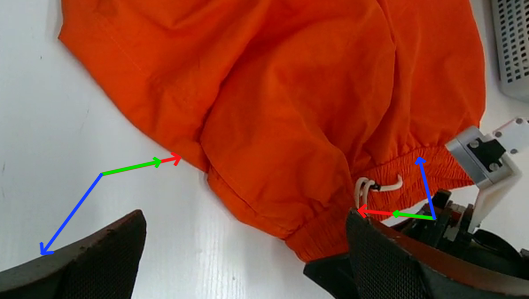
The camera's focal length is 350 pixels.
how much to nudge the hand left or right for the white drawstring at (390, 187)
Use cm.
14.7 cm to the right.

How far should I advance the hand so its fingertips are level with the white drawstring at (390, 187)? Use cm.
About 12.5 cm.

